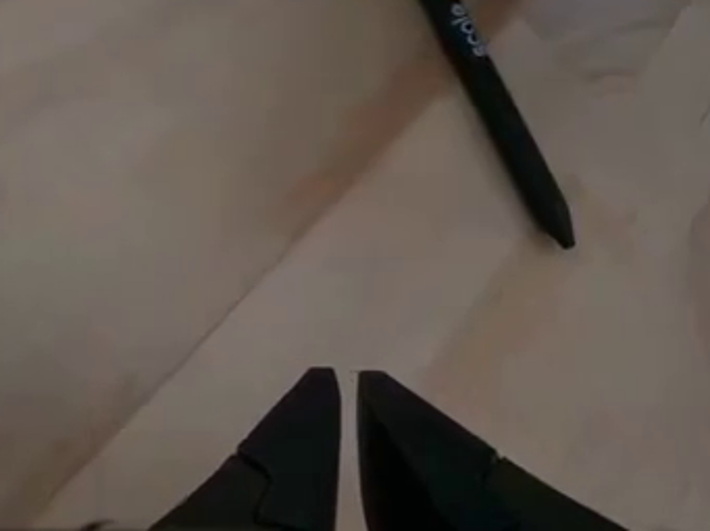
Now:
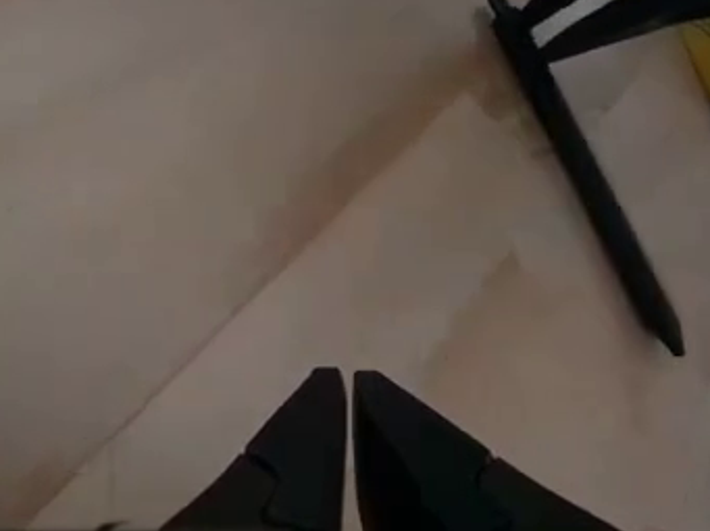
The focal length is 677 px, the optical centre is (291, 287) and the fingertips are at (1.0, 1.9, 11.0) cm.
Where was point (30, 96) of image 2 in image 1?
[80, 35]
